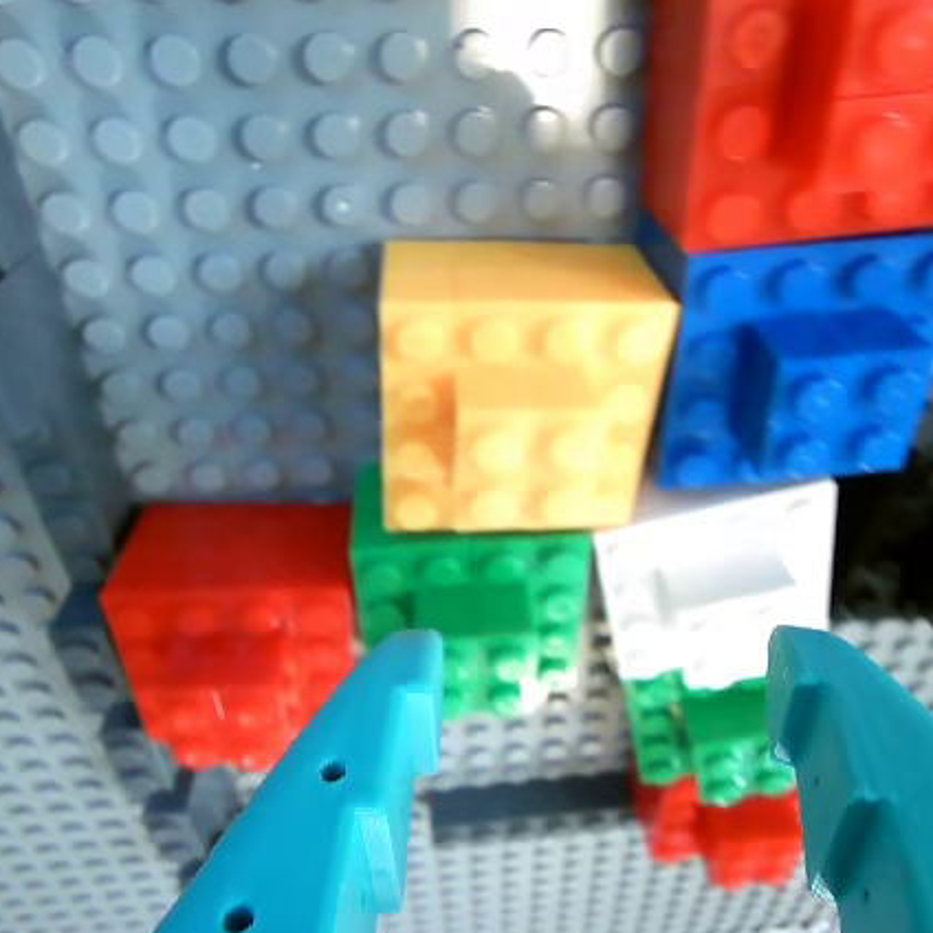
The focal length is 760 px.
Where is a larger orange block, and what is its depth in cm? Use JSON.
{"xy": [524, 350], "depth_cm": 7.8}
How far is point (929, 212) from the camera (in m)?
0.073
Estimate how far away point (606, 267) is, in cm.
8.5
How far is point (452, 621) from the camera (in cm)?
9.1
